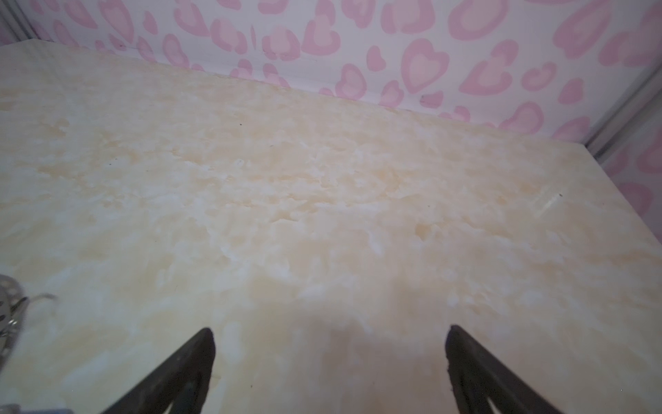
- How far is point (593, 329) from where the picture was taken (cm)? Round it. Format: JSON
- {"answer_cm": 18}
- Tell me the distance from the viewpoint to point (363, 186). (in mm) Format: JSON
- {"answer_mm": 271}
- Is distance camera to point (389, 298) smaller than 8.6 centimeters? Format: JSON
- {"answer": false}
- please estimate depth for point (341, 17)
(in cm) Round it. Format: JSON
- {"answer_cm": 37}
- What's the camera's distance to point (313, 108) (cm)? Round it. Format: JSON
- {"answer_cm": 38}
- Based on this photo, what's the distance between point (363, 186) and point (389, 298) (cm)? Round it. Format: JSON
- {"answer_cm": 12}
